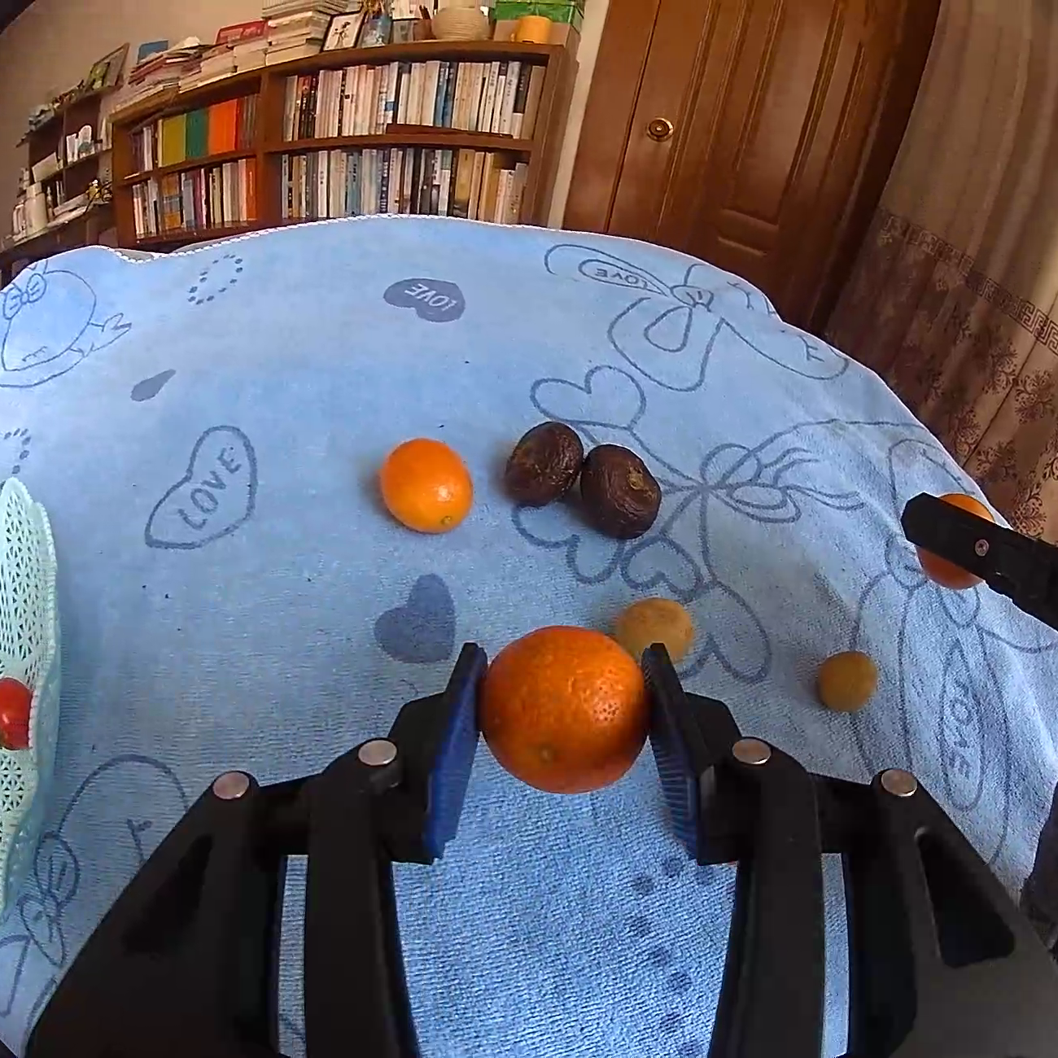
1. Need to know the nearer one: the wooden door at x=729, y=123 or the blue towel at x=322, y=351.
The blue towel
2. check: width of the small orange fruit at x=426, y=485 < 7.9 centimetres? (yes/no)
Yes
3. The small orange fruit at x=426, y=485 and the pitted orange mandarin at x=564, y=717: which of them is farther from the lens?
The small orange fruit
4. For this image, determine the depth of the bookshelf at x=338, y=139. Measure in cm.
Approx. 93.2 centimetres
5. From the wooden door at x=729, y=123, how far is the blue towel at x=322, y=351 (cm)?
Approx. 132.0 centimetres
